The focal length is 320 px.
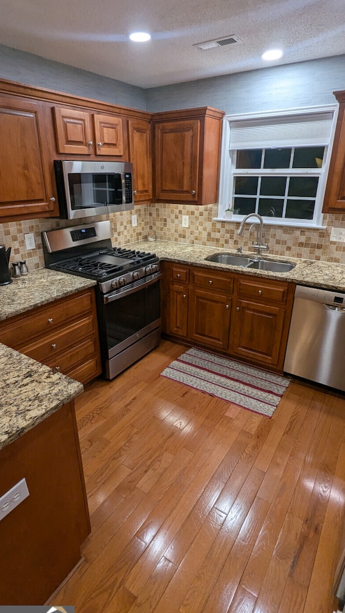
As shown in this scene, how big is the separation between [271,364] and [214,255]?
1.16 m

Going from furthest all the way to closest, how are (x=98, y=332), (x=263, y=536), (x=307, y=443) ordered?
(x=98, y=332)
(x=307, y=443)
(x=263, y=536)

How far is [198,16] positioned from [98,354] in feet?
7.60

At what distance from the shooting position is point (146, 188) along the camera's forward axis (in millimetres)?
3186

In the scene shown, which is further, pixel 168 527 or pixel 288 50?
pixel 288 50

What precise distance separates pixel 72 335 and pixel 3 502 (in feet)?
4.60

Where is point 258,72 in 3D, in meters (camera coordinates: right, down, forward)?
(0.74, -2.03, 2.77)

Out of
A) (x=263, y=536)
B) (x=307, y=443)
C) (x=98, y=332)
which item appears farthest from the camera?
(x=98, y=332)

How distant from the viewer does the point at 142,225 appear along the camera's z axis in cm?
367

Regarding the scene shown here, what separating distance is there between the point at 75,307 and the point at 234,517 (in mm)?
1600

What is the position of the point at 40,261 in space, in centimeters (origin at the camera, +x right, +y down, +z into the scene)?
(-109, -38, 264)

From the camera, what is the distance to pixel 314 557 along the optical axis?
5.07 feet

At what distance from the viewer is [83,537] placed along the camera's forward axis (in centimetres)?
146

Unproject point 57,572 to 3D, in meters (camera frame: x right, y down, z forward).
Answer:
(-0.47, 1.08, 1.34)

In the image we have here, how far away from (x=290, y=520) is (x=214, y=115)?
10.2 feet

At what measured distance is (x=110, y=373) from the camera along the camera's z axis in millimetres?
2716

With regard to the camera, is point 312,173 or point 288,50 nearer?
point 288,50

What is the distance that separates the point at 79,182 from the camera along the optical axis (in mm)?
2415

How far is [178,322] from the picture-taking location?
3275 millimetres

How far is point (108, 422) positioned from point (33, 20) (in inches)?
99.0

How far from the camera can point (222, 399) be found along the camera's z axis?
2.58 meters

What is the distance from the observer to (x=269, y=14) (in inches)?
68.9
